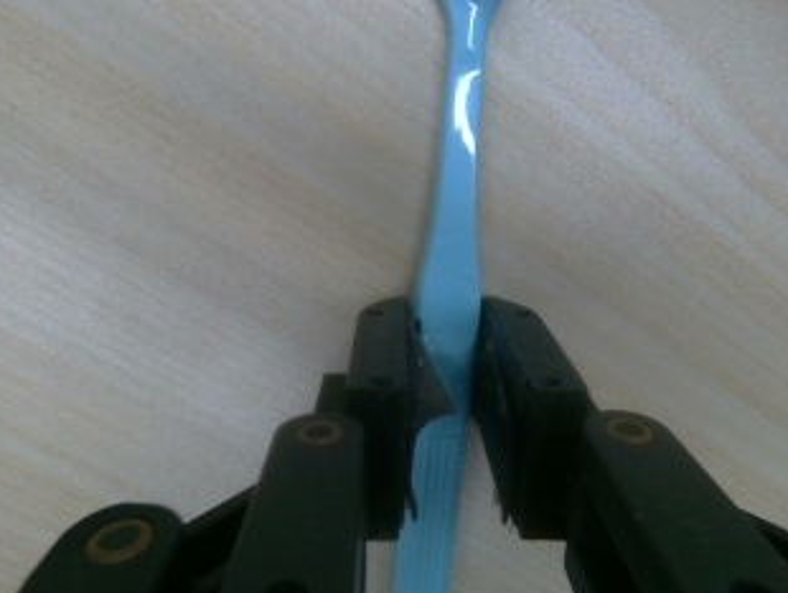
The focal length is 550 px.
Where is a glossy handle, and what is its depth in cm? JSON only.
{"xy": [456, 192], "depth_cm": 10.7}
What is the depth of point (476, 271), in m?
0.098
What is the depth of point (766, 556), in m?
0.049
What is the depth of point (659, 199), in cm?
10.9
